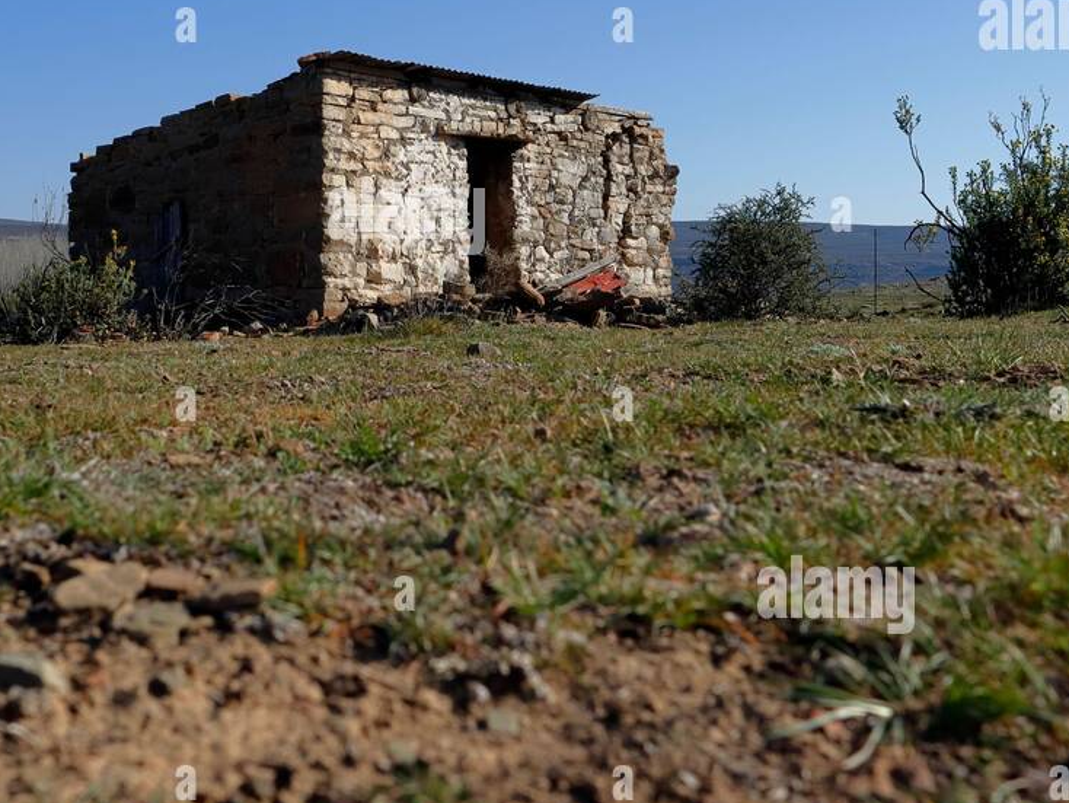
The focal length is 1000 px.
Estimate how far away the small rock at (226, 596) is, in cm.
219.9
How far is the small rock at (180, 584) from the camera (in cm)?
227.7
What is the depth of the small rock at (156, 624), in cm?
208.2
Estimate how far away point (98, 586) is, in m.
2.197
